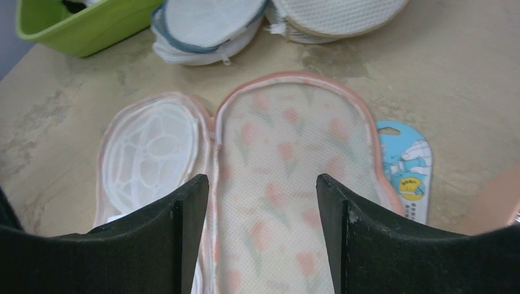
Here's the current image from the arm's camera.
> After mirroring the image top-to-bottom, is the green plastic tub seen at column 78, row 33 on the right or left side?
left
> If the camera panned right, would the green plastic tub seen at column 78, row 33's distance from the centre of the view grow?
yes
